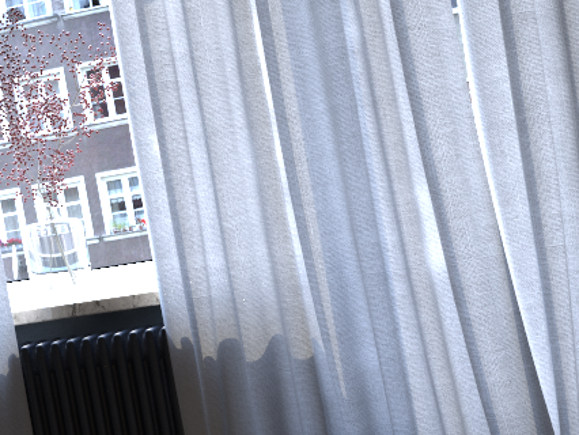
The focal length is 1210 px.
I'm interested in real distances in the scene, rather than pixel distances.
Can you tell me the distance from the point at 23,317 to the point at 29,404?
0.25 meters

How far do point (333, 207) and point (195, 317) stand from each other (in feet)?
1.51

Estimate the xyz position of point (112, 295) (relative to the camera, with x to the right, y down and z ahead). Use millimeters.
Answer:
(-505, 223, 3415)

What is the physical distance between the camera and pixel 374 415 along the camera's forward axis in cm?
305

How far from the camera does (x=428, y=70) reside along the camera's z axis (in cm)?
294

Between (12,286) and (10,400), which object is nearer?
(10,400)

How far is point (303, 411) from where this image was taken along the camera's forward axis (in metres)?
3.06

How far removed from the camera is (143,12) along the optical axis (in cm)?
310

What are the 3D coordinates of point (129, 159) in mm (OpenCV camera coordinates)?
(-475, -170, 3590)

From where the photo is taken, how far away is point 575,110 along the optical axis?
2.89m

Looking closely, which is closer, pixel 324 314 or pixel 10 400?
pixel 324 314

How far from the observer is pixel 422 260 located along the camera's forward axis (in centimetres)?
295

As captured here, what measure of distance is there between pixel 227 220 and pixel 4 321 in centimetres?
72

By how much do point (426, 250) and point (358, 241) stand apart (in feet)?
0.56

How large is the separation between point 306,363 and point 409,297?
0.31 m

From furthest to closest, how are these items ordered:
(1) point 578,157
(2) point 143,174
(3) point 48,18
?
1. (3) point 48,18
2. (2) point 143,174
3. (1) point 578,157

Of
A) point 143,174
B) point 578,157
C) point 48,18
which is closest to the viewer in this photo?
point 578,157

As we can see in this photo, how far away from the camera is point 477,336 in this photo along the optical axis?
2.93 meters

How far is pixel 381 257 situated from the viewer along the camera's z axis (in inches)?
118

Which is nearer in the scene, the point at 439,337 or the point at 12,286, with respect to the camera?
the point at 439,337

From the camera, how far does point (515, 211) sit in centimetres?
296

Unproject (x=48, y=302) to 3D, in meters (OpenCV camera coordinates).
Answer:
(-0.69, 0.24, 3.42)

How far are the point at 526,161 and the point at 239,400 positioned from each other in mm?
963
